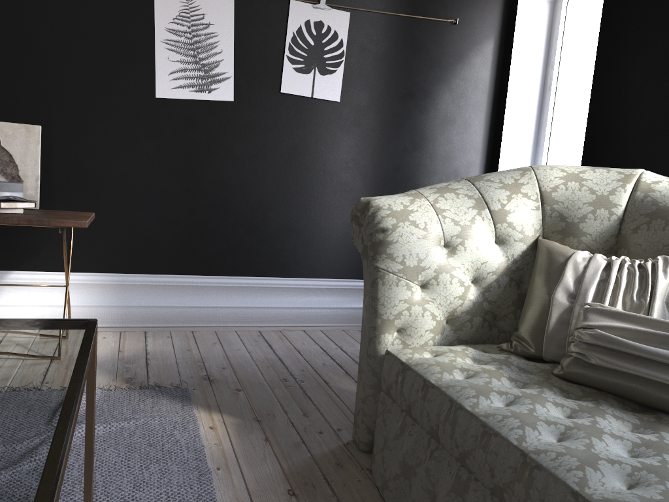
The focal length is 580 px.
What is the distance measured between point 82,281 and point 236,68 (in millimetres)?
1602

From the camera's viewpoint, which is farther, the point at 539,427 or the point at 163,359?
the point at 163,359

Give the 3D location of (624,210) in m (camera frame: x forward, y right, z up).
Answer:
(2.17, 1.09, 0.20)

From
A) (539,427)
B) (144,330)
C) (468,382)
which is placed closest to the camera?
(539,427)

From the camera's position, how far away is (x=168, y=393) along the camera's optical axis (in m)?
2.56

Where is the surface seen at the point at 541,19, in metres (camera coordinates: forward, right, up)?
(4.13, 1.48, 1.73)

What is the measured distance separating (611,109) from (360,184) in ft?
5.22

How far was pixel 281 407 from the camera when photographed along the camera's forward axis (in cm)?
253

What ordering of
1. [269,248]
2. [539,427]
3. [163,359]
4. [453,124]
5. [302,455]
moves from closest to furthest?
[539,427] → [302,455] → [163,359] → [269,248] → [453,124]

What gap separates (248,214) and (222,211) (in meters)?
0.17

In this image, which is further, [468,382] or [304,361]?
[304,361]

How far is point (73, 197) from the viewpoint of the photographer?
3414 mm

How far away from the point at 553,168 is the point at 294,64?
199cm

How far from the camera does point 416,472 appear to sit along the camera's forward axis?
1.75 metres

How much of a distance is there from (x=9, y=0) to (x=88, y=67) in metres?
0.50

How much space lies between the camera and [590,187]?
2208 mm

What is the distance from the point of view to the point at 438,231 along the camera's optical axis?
84.5 inches

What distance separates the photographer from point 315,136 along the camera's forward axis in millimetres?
3825

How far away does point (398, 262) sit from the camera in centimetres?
209

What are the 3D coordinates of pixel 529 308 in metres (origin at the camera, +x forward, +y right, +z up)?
(2.03, 0.68, -0.16)

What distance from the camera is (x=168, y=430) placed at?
219cm

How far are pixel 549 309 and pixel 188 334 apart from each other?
2.29 metres
